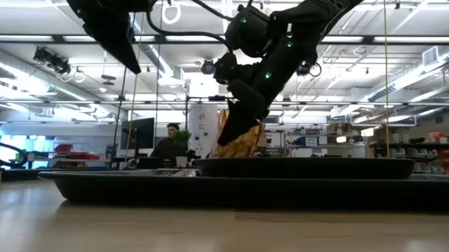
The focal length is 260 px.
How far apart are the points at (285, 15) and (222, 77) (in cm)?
13.7
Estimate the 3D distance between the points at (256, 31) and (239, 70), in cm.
6.8
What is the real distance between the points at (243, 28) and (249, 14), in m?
0.027
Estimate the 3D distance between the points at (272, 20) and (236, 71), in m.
0.115
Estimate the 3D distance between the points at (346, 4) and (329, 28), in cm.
4.2
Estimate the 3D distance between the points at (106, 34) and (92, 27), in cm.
4.6
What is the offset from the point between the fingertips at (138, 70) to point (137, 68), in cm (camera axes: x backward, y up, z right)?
0.6, 0.2, 0.1
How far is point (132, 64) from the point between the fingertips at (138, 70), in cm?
1.4
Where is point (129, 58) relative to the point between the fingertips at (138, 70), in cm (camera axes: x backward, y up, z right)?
1.3, 1.6, -0.8
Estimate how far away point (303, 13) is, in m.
0.391
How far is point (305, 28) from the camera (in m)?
0.405
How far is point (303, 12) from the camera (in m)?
0.391
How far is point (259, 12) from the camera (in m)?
0.436
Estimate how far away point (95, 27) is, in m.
0.409
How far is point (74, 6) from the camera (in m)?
0.306
